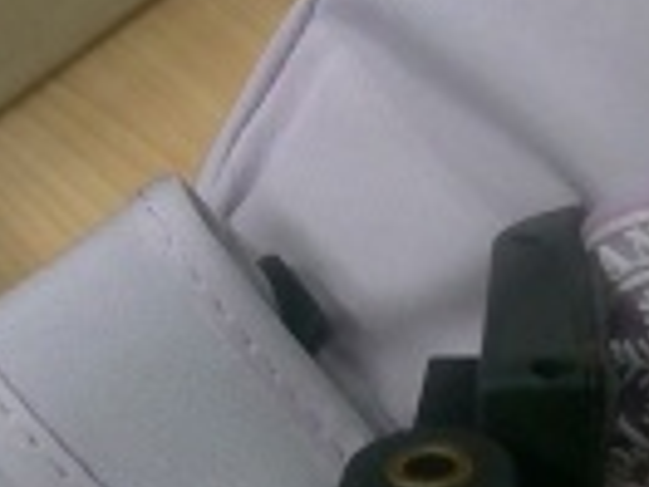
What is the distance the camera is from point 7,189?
0.352m

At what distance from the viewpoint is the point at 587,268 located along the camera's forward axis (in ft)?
0.306

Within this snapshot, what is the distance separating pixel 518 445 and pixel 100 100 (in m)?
0.302

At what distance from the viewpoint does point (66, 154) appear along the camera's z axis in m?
0.352

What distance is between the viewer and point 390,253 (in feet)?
0.474

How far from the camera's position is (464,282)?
13.4 cm

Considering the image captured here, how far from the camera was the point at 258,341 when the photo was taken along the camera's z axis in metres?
0.143

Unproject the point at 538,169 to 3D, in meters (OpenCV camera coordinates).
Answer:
(0.024, -0.008, 0.118)

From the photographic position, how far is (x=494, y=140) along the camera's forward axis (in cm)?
12.3

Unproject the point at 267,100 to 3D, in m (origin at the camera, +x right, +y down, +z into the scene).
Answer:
(-0.008, -0.022, 0.167)

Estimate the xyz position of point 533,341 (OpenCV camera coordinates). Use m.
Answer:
(0.016, 0.008, 0.081)

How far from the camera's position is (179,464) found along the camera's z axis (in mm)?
142

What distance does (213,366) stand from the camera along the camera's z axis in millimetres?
144
